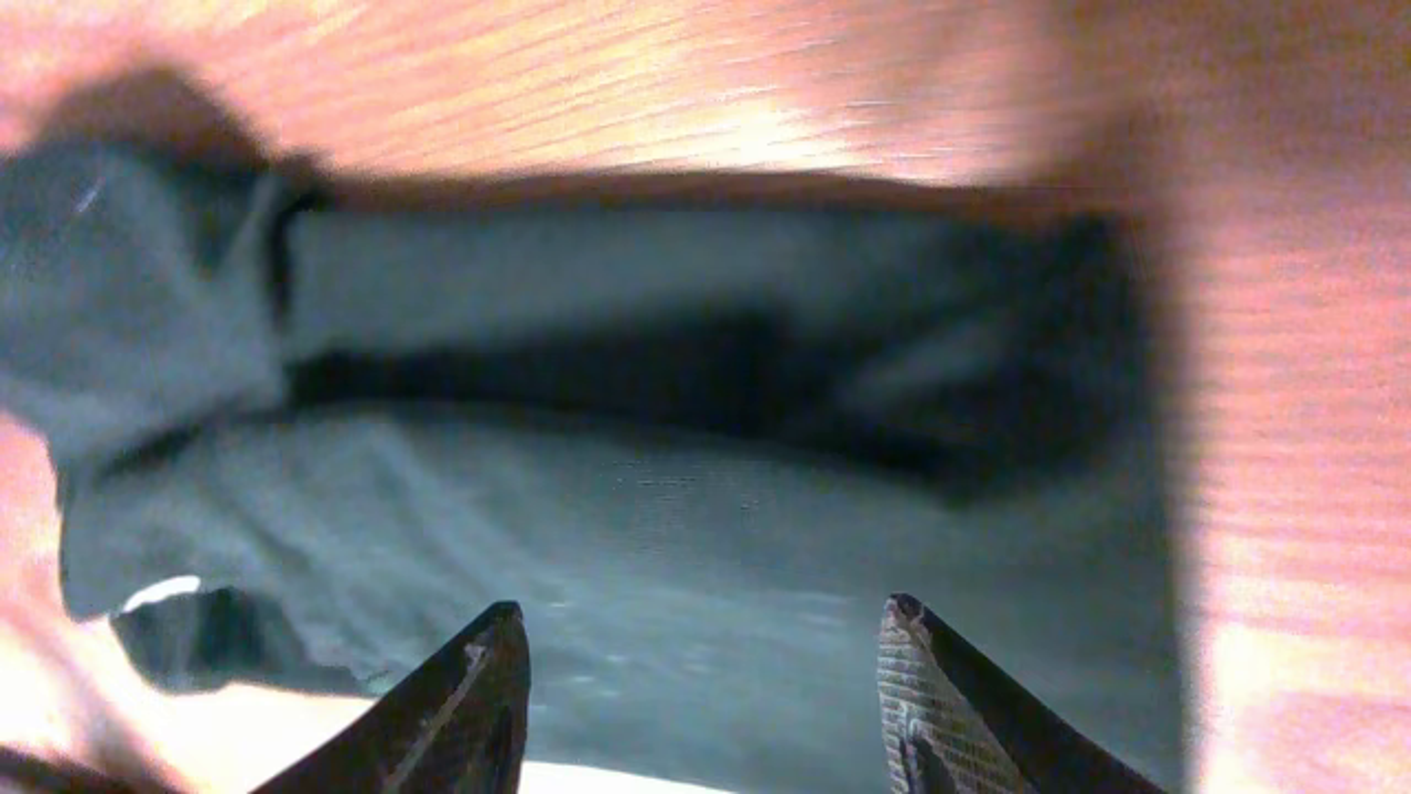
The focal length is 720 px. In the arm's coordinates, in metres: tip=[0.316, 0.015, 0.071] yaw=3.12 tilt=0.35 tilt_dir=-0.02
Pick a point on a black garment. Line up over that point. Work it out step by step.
Black garment: pixel (693, 426)
Where the gripper would land: (804, 441)
Gap right in the picture ≈ -0.026 m
Gap up in the picture ≈ -0.002 m
Picture right, in the arm's axes = (cos(yaw), sin(yaw)) = (cos(3.12), sin(3.12)) = (-1.000, 0.022)
Picture up, in the arm's axes = (-sin(yaw), cos(yaw)) = (-0.022, -1.000)
Move = gap right × picture right + gap up × picture up = -0.026 × (-1.000, 0.022) + (-0.002) × (-0.022, -1.000) = (0.026, 0.001) m
Target = tip + move = (0.316, 0.015) + (0.026, 0.001) = (0.342, 0.016) m
Distance to move = √(0.026² + 0.001²) = 0.026 m
Lined up before moving (within 0.02 m)? 0.026 ≥ 0.02, so no
